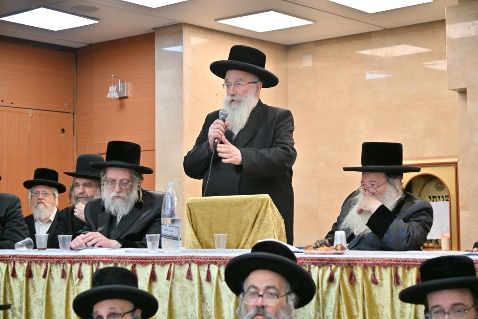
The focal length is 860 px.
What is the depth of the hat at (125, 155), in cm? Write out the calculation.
Endpoints: (91, 162), (153, 170)
Physical size ≈ 33.5 cm
Size in the image = √((153 - 91)² + (170 - 162)²) = 63 px
Depth = focal length · physical size / size in the image = 860 · 33.5 / 63 = 457.3 cm
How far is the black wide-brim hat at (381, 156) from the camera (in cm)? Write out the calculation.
Endpoints: (342, 167), (419, 171)
Physical size ≈ 37.5 cm
Size in the image = √((419 - 342)² + (171 - 167)²) = 77 px
Depth = focal length · physical size / size in the image = 860 · 37.5 / 77 = 418.8 cm
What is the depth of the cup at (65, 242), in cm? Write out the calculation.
Endpoints: (65, 234), (65, 250)
Physical size ≈ 7.3 cm
Size in the image = 250 - 234 = 16 px
Depth = focal length · physical size / size in the image = 860 · 7.3 / 16 = 392.4 cm
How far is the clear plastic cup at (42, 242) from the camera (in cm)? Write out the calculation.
Endpoints: (41, 234), (41, 250)
Physical size ≈ 8.0 cm
Size in the image = 250 - 234 = 16 px
Depth = focal length · physical size / size in the image = 860 · 8.0 / 16 = 430.0 cm
